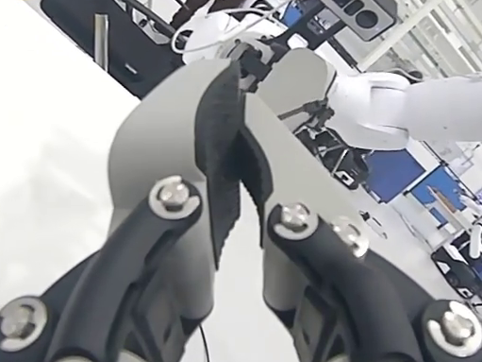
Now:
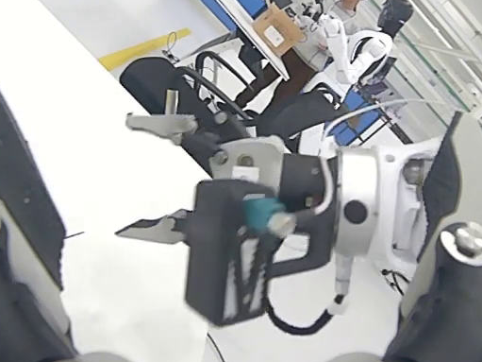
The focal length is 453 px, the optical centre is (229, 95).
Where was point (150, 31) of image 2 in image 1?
out of view
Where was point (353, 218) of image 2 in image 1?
moved
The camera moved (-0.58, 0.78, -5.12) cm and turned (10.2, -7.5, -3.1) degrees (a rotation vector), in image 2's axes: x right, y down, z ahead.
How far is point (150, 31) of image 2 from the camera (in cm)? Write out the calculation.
Match in image 1: out of view, so can't triangulate
Depth: about 407.2 cm
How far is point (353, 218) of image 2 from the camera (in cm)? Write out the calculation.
Match in image 1: it moved, so can't triangulate
Depth: about 27.3 cm
